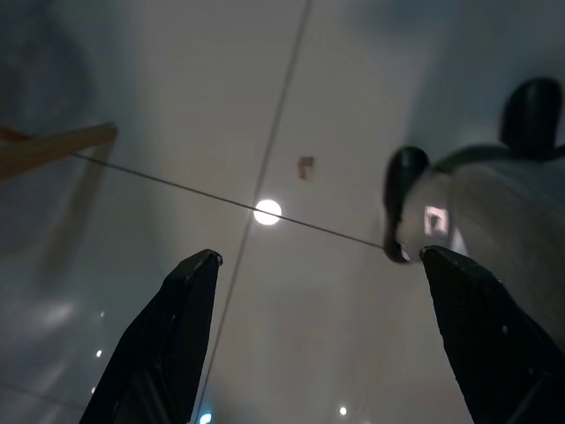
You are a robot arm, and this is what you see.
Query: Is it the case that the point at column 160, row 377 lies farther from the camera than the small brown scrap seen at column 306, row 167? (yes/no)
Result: No.
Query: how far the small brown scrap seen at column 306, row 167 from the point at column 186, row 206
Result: 22.9 centimetres.
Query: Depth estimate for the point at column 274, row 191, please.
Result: 62.8 centimetres.
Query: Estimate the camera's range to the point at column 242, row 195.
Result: 63.4 centimetres.
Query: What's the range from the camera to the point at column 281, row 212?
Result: 63.9 centimetres.
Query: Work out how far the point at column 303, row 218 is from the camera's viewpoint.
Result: 64.0 centimetres.
